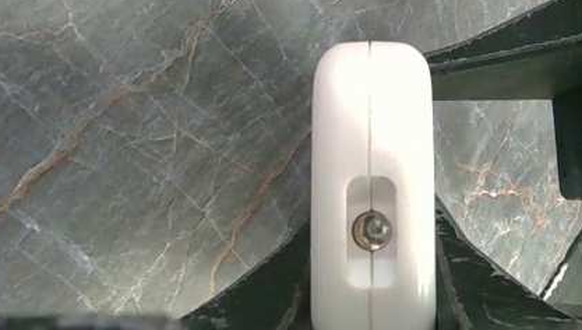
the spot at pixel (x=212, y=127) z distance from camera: 6.5 in
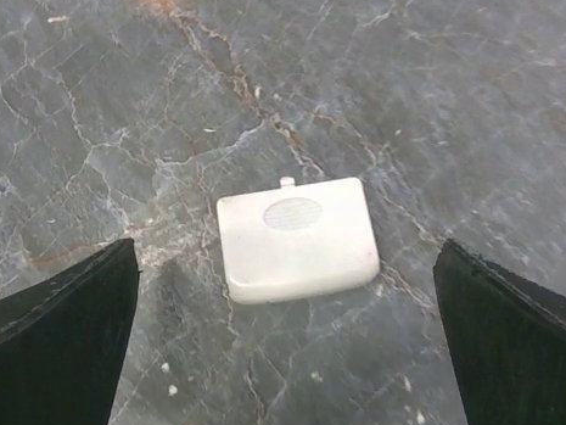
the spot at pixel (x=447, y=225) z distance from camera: 6.9 in
